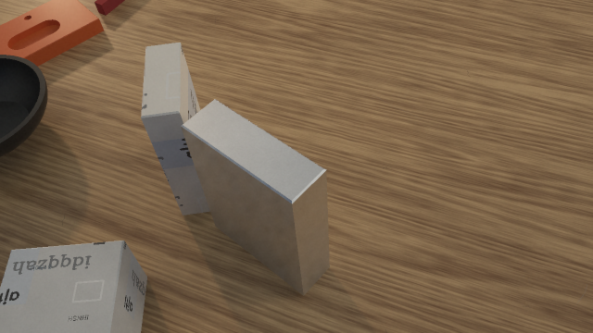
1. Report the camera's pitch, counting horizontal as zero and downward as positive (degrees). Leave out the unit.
52
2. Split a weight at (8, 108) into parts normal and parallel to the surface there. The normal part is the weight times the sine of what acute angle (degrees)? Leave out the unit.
90
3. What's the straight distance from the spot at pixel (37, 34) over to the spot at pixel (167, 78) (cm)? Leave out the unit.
23.5
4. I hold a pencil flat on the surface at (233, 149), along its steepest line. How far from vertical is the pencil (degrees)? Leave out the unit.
90
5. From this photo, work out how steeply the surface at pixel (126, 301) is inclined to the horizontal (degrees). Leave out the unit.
90
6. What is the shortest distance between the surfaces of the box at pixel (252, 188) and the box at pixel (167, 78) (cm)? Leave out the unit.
1.0
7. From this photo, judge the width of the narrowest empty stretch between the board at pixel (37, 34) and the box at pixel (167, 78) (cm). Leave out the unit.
16.0
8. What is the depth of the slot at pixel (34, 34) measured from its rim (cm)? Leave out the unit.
0.6
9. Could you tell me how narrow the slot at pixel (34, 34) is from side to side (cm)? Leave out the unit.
2.1
